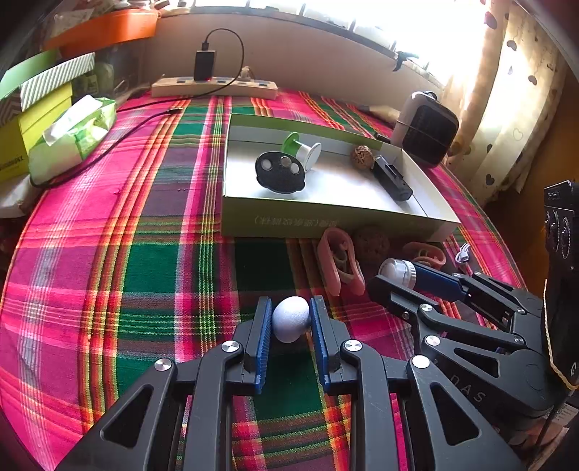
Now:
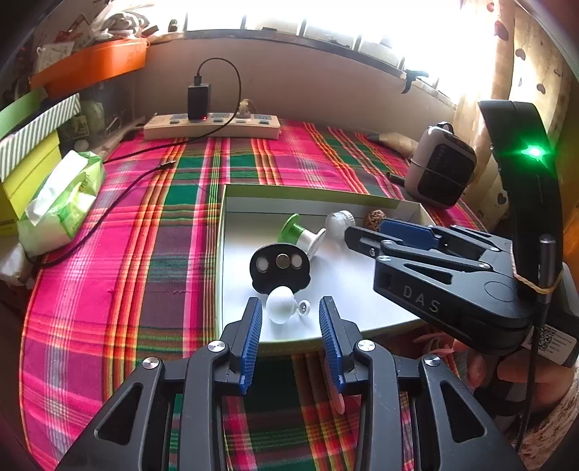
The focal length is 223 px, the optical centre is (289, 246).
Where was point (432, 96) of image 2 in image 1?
[422, 77]
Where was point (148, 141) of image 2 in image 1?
[155, 97]
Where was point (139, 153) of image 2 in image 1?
[147, 105]
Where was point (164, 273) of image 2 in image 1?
[170, 177]
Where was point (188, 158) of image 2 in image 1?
[194, 107]
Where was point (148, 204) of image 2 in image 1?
[157, 135]
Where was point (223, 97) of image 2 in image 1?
[225, 65]
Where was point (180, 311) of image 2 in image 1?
[183, 202]
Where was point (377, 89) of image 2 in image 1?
[370, 66]
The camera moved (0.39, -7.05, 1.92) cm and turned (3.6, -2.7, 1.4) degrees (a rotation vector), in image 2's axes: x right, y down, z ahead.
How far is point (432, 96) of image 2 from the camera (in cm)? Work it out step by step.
Match in image 1: (422, 77)
Lens distortion: too large to triangulate
Depth ≈ 44.3 cm
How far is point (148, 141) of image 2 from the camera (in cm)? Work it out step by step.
Match in image 1: (155, 97)
Lens distortion: too large to triangulate
Depth ≈ 31.0 cm
